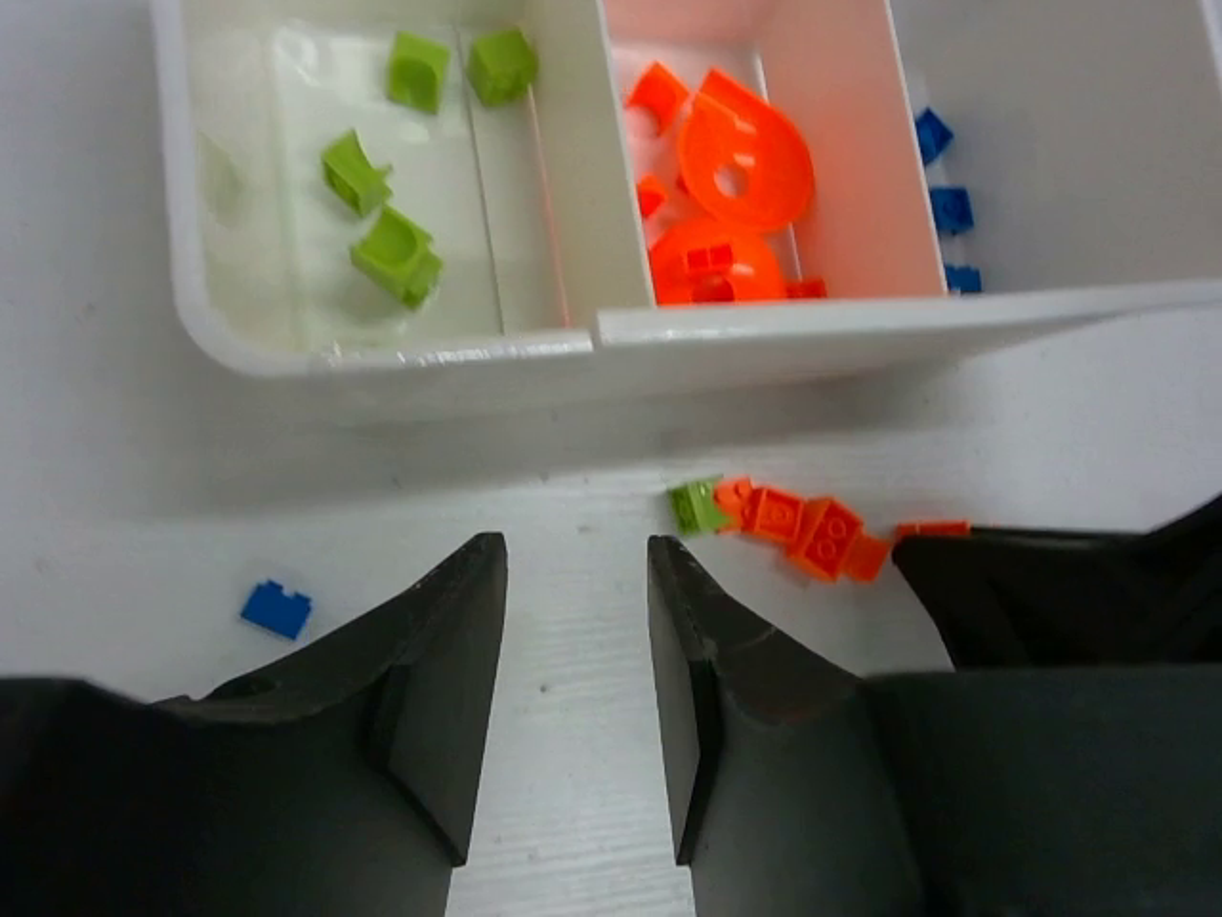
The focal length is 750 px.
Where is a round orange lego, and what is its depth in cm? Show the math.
Pixel: (745, 157)
Edge pixels: (687, 122), (808, 205)
Span in the image = √((808 - 687)² + (205 - 122)²) = 147 px
Physical span ≈ 4.7 cm
Distance from the camera = focal length · physical span / span in the image = 750 · 4.7 / 147 = 24.0 cm
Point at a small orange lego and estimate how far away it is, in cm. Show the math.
Pixel: (821, 549)
Edge pixels: (810, 573), (839, 505)
Span in the image = √((839 - 810)² + (573 - 505)²) = 74 px
Physical span ≈ 2.5 cm
Distance from the camera = focal length · physical span / span in the image = 750 · 2.5 / 74 = 25.3 cm
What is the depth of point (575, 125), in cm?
20.4
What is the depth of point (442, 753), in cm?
9.4
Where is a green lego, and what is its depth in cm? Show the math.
Pixel: (503, 65)
Edge pixels: (470, 81), (533, 50)
Span in the image = √((533 - 470)² + (81 - 50)²) = 70 px
Physical span ≈ 2.2 cm
Distance from the camera = focal length · physical span / span in the image = 750 · 2.2 / 70 = 23.6 cm
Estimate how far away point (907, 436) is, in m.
0.274
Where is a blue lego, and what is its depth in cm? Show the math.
Pixel: (277, 612)
Edge pixels: (250, 596), (304, 621)
Span in the image = √((304 - 250)² + (621 - 596)²) = 60 px
Physical span ≈ 1.5 cm
Distance from the camera = focal length · physical span / span in the image = 750 · 1.5 / 60 = 18.8 cm
